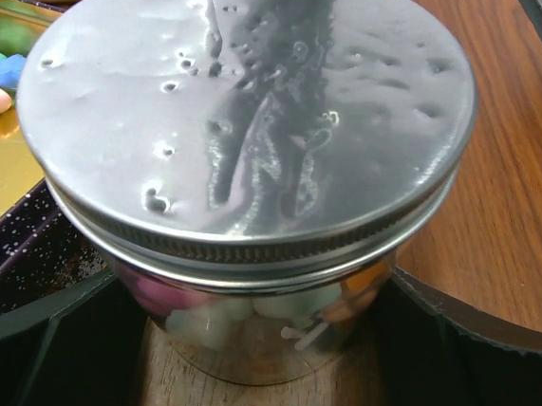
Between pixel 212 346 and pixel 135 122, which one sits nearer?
pixel 135 122

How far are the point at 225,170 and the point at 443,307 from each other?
0.067m

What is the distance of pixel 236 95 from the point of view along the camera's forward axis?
6.5 centimetres

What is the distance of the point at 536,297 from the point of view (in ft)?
0.485

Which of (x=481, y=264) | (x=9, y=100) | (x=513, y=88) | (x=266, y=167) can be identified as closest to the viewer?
(x=266, y=167)

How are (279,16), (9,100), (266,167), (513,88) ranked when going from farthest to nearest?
(513,88), (9,100), (279,16), (266,167)

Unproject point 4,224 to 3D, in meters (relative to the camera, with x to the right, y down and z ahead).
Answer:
(-0.073, 0.006, 0.102)

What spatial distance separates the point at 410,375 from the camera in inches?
3.81

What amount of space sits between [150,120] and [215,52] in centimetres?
2.1

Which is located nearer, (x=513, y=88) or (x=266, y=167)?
(x=266, y=167)

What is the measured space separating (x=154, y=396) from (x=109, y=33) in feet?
0.370

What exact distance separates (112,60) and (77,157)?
2.4 cm

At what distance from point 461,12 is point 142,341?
318 millimetres

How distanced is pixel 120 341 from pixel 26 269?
3.6 centimetres

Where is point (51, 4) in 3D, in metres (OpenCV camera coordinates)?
(-0.164, -0.149, 0.277)

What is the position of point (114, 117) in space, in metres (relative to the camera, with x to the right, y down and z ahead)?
(-0.026, -0.014, 0.061)

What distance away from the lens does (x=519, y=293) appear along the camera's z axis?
149mm

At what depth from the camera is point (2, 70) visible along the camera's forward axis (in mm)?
199

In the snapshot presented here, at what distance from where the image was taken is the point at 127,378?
0.396ft

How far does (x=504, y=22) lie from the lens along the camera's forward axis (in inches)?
10.88

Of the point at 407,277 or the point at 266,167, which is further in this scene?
the point at 407,277

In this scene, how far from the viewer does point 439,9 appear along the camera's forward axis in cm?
28.6

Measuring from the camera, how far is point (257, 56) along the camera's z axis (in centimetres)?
7.1
